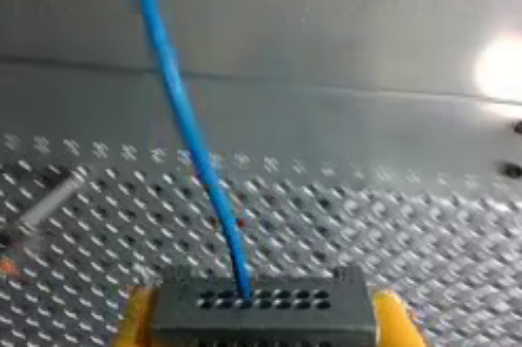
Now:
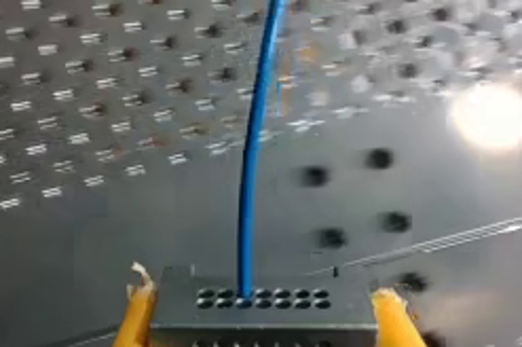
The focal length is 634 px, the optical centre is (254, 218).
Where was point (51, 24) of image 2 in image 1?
out of view
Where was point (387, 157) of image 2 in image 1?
out of view
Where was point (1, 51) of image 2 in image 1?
out of view
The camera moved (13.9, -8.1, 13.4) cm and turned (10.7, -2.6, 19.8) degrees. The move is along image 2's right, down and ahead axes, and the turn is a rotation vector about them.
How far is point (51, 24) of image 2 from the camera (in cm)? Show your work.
Match in image 1: out of view, so can't triangulate
Depth ~ 28.1 cm
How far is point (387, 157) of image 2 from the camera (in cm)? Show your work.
Match in image 1: out of view, so can't triangulate
Depth ~ 29.0 cm
